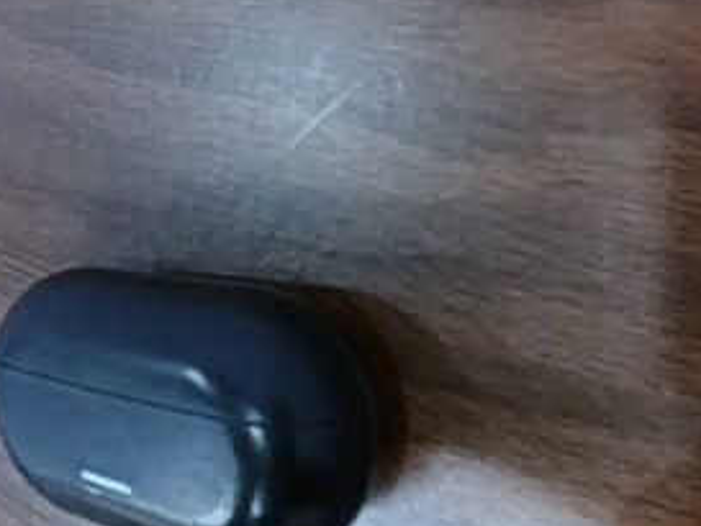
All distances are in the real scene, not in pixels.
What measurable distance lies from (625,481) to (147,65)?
0.307 ft

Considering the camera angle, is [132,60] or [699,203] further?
[132,60]

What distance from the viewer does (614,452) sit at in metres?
0.10

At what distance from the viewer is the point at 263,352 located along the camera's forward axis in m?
0.10

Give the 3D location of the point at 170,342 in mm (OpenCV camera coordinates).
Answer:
(-23, 10, 108)

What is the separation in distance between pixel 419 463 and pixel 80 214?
7.2 centimetres

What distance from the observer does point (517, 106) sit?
0.338 ft

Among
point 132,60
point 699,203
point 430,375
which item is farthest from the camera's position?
point 132,60

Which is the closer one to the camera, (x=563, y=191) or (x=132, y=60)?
(x=563, y=191)

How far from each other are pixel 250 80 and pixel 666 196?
0.06 metres

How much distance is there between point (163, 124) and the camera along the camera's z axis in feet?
0.44

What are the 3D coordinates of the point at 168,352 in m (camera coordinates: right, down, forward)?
(-0.023, 0.011, 0.108)

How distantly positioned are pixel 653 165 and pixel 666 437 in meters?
0.03

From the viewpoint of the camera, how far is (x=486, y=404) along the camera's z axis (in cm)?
11.0

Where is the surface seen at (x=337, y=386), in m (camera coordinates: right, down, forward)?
(-0.002, 0.015, 0.103)

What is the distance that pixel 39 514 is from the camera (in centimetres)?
16.2

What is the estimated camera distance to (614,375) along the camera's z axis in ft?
0.33

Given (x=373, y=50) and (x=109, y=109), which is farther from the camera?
(x=109, y=109)

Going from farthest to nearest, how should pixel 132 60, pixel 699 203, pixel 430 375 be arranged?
pixel 132 60, pixel 430 375, pixel 699 203

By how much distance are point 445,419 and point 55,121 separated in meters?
0.09

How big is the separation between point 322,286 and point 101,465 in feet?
0.13

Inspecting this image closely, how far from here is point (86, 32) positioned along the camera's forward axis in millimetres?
140

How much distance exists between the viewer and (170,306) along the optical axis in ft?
0.36
